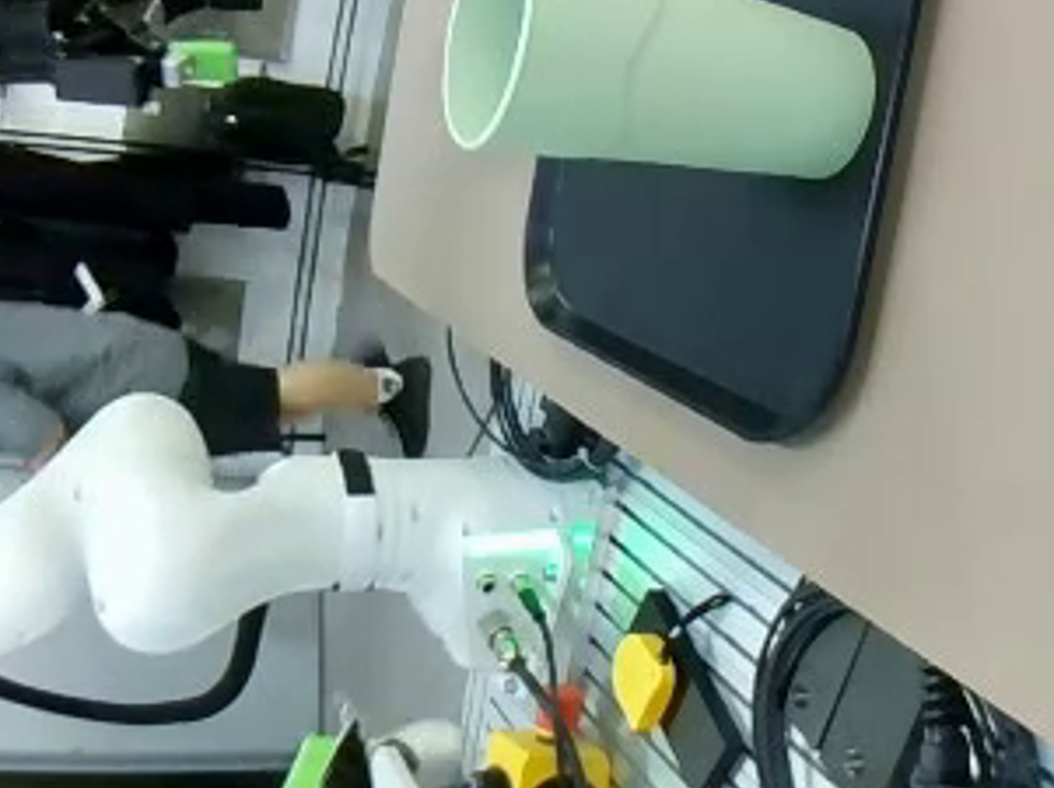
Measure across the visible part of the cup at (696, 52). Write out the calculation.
Physical size: about 17.1 cm
Edge pixels: (450, 31), (872, 67)
Apparent size = sqrt((872 - 450)^2 + (67 - 31)^2) = 424 px
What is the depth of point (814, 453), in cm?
53.6
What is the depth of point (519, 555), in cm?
101.6
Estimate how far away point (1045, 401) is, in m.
0.42
